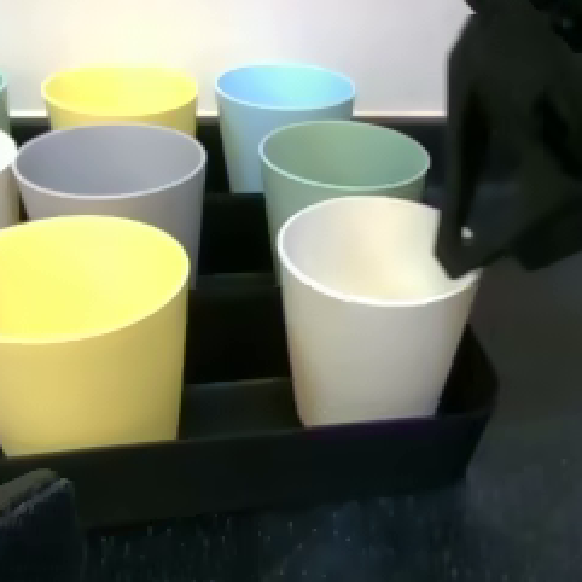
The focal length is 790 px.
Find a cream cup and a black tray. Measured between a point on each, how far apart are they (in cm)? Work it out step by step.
Cream cup: pixel (368, 332), depth ≈ 26.3 cm
Black tray: pixel (259, 462), depth ≈ 27.4 cm
Difference across the image ≈ 6.0 cm
Depth difference = 27.4 − 26.3 = 1.1 cm
Straight-line distance = √(difference across the image² + depth difference²) = √(6.0² + 1.1²) = 6.1 cm
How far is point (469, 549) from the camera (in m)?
0.286
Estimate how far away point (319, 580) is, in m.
0.268
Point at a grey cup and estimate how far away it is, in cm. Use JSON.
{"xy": [109, 175], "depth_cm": 34.7}
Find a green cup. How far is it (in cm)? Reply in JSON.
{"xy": [344, 167], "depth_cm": 38.6}
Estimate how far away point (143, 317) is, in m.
0.235
